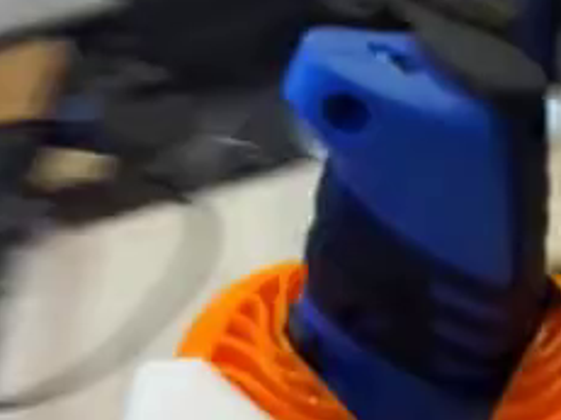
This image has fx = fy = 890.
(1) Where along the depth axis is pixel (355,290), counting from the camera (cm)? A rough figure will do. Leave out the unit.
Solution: 15
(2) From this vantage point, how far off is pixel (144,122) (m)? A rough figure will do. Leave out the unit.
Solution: 1.34
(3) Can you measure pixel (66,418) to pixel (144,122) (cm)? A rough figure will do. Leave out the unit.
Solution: 67
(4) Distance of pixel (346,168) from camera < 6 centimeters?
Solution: No.
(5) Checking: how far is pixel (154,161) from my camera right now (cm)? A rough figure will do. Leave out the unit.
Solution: 123
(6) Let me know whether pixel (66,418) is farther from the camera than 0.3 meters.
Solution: Yes.
